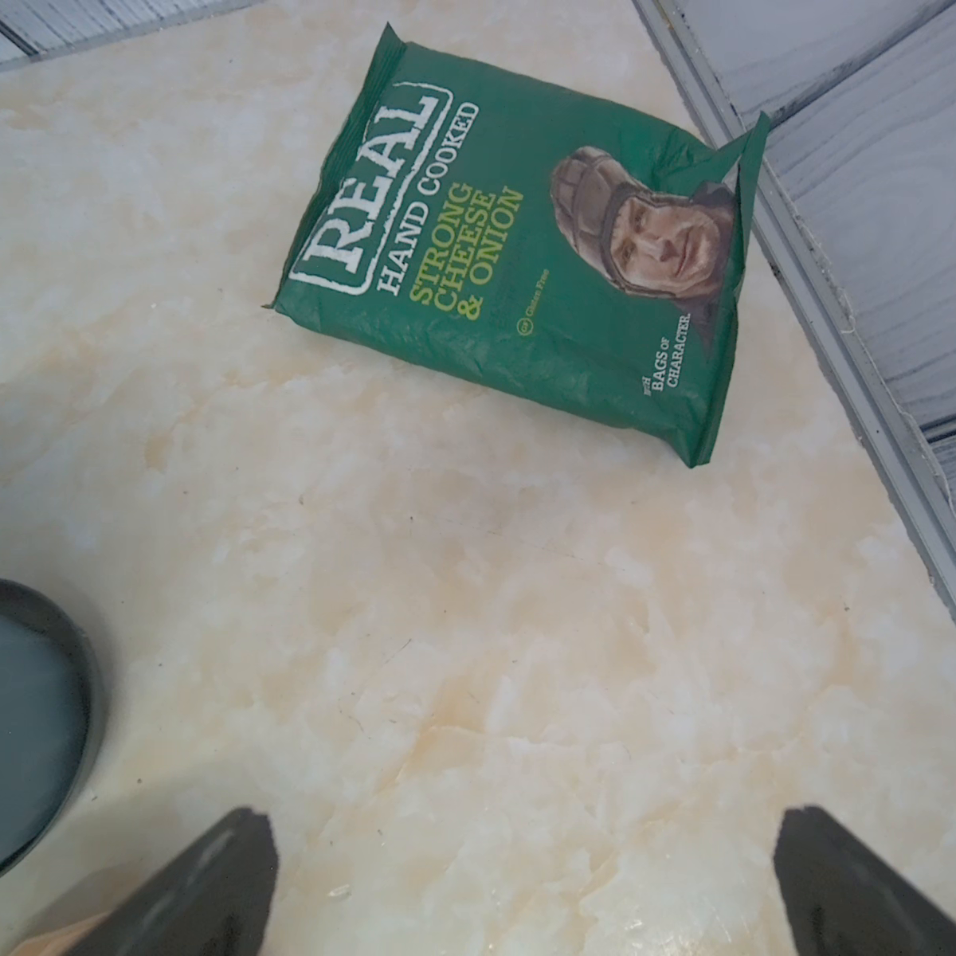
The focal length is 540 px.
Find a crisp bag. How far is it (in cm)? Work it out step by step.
Position in the image: (520, 237)
Opposite edges: (331, 148), (738, 295)
Apparent size = √((738 − 331)² + (295 − 148)²) = 433 px
Real size ≈ 24.7 cm
Depth = focal length × real size ÷ apparent size = 540 × 24.7 ÷ 433 = 30.8 cm
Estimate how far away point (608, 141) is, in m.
0.317
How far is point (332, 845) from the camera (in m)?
0.238
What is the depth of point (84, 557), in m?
0.270
